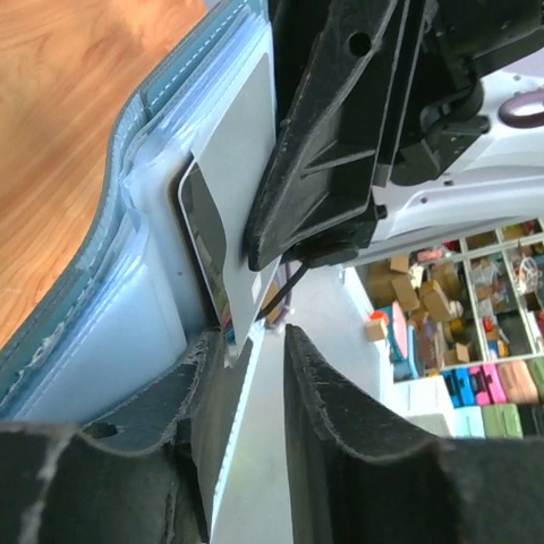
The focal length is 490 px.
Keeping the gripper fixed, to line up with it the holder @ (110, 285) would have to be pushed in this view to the right.
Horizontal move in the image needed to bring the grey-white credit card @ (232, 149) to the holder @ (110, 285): left.
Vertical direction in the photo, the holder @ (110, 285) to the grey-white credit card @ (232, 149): up.
